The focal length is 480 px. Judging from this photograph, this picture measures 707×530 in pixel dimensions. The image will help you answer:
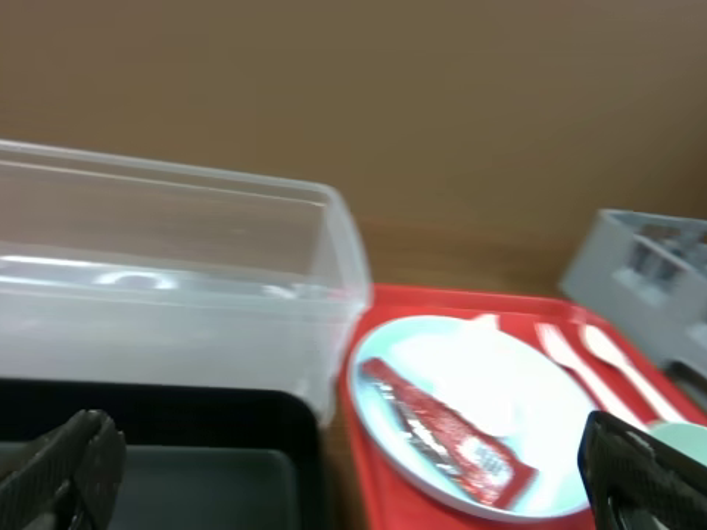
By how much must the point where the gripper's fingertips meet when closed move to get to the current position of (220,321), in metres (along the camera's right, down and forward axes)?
(-0.069, -0.004, 0.156)

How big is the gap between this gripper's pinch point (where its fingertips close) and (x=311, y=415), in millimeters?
185

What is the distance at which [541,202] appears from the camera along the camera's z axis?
2.279ft

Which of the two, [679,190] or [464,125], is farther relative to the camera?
[679,190]

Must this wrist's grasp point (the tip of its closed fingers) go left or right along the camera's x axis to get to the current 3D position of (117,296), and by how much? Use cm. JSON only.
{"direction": "left", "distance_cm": 11.5}

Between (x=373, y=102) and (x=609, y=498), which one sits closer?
(x=609, y=498)

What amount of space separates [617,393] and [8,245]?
52.3 cm

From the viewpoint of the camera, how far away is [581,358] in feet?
1.433

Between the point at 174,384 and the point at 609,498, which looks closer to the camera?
the point at 609,498

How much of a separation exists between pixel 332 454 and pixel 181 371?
10.4 centimetres

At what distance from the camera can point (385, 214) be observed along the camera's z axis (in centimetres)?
65.7

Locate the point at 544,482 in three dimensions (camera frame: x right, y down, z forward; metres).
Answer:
(0.122, 0.139, 0.305)

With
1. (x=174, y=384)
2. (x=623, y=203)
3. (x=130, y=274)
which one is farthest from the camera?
(x=623, y=203)

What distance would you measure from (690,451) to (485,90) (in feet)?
1.459

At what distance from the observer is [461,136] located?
0.620 meters

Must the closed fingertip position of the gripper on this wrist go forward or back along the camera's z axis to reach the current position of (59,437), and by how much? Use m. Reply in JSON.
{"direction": "back", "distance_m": 0.018}

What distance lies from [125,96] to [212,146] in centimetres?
10.5

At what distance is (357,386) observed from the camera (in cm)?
33.0

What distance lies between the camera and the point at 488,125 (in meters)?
0.619

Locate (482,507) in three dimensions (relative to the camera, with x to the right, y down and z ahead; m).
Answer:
(0.073, 0.137, 0.269)

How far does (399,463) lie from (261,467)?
82mm

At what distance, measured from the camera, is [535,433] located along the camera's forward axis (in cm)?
34.3

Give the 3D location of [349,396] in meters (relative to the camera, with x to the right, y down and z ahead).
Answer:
(-0.003, 0.092, 0.332)

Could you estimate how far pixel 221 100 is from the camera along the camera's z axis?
21.41 inches

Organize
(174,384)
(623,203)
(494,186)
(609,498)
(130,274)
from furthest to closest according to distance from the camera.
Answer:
(623,203)
(494,186)
(130,274)
(174,384)
(609,498)

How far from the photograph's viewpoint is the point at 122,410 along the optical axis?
0.856 feet

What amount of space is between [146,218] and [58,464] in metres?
0.353
